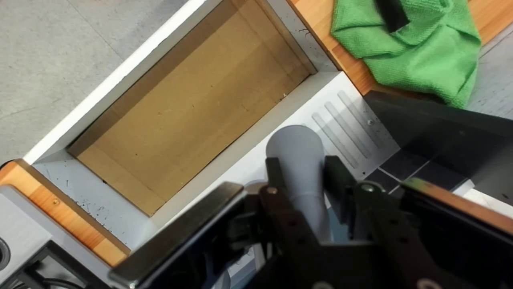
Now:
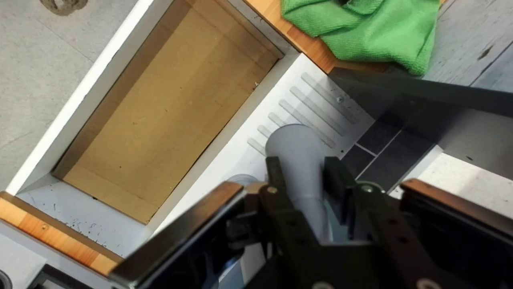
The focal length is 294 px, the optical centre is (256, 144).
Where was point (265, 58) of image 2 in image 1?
[298, 71]
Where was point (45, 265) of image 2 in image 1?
[50, 241]
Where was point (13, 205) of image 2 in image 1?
[28, 174]
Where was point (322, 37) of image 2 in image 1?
[365, 60]
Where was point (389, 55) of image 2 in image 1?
[431, 87]
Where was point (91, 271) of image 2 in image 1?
[93, 255]
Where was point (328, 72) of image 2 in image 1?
[363, 94]
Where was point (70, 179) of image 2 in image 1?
[84, 158]
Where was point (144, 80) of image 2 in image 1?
[178, 73]
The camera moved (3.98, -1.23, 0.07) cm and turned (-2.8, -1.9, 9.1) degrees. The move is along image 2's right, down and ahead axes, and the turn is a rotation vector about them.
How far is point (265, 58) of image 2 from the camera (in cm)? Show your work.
Match in image 1: (298, 71)
Lens distortion: small
Without the rotation = (298, 71) rotated by (2.8, 1.9, -9.1) degrees = (295, 49)
Shift in x = 295 - 265 = 30 px
Pixels from centre = 295 - 256 = 39 px
Depth = (focal length · move right - pixels from centre · move ahead) / shift = (294 · 3.98 - 39 · 0.07) / 30 = (1170.12 - 2.73) / 30 = 1167.39 / 30 = 38.9 cm
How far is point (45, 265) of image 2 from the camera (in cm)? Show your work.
Match in image 1: (50, 241)
Lens distortion: small
Without the rotation = (50, 241) rotated by (2.8, 1.9, -9.1) degrees = (83, 253)
Shift in x = 83 - 45 = 38 px
Pixels from centre = 83 - 256 = -173 px
Depth = (focal length · move right - pixels from centre · move ahead) / shift = (294 · 3.98 - (-173) · 0.07) / 38 = (1170.12 - (-12.11)) / 38 = 1182.23 / 38 = 31.1 cm
